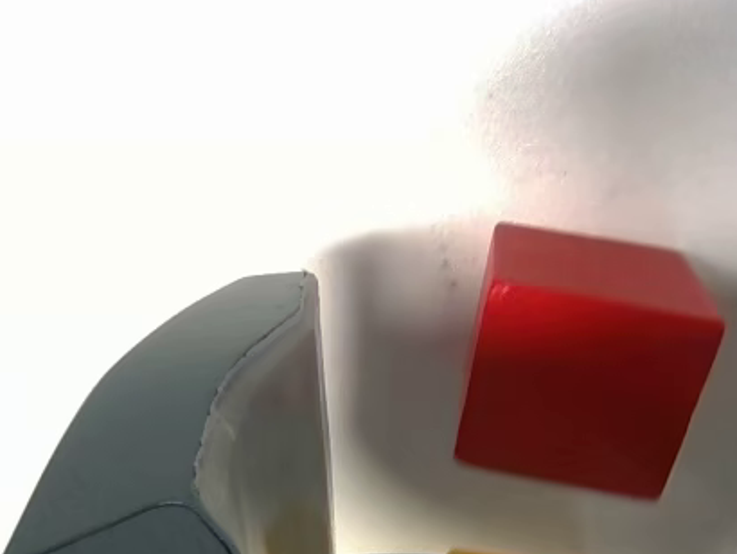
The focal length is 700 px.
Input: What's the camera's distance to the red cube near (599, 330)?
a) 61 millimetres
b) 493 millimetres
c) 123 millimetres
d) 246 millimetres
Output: c
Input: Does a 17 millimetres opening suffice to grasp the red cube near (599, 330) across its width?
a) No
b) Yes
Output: a
